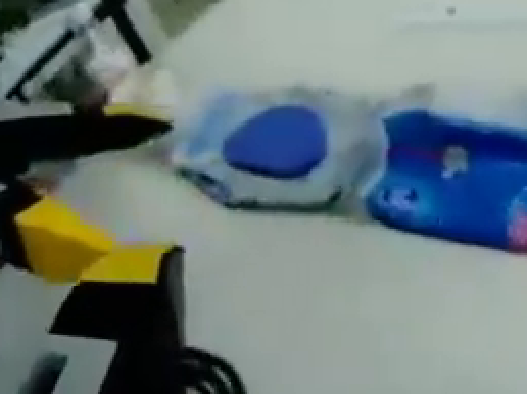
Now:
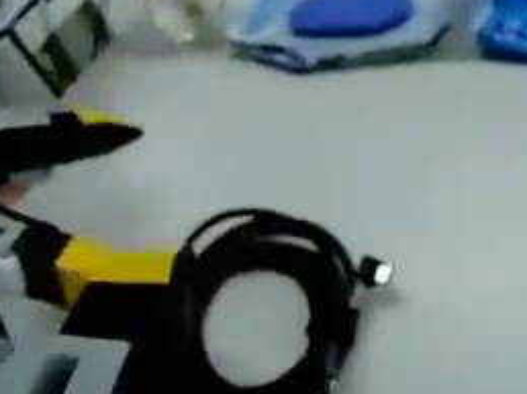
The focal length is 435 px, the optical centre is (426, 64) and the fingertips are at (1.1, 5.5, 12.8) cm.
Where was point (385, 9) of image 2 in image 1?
[299, 152]
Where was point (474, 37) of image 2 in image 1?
[364, 203]
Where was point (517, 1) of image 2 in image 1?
[410, 164]
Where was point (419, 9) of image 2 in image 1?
[331, 153]
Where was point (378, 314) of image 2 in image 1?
out of view
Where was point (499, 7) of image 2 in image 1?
[392, 169]
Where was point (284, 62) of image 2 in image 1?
[216, 193]
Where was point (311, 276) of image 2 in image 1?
out of view
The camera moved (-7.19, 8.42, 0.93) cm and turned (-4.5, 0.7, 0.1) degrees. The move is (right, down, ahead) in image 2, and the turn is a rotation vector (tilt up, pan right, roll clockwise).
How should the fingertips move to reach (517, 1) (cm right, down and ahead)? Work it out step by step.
In image 1: (410, 164)
Lens distortion: small
Corrected for the turn = (410, 164) rotated by (4.5, -0.7, -0.1) degrees = (405, 129)
Shift in y = 129 - 1 = 128 px
Pixels from centre = 129 - 64 = 65 px
Depth = (focal length · move down - pixels from centre · move ahead) / shift = (435 · 8.42 - 65 · 0.93) / 128 = (3662.7 - 60.45) / 128 = 3602.25 / 128 = 28.1 cm
Right of the camera ≈ 6.0 cm
Down from the camera ≈ -4.2 cm
Offset = (right, down, depth) - fingertips = (6.0, -4.2, 28.1) - (1.1, 5.5, 12.8) = (4.9, -9.7, 15.3) cm
Between the fingers? no
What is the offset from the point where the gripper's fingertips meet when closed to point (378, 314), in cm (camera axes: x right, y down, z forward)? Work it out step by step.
In image 1: out of view, so can't triangulate
Depth ≈ 15.9 cm
Right of the camera ≈ -2.0 cm
Down from the camera ≈ 10.4 cm
Offset = (right, down, depth) - fingertips = (-2.0, 10.4, 15.9) - (1.1, 5.5, 12.8) = (-3.1, 4.9, 3.1) cm
Between the fingers? no
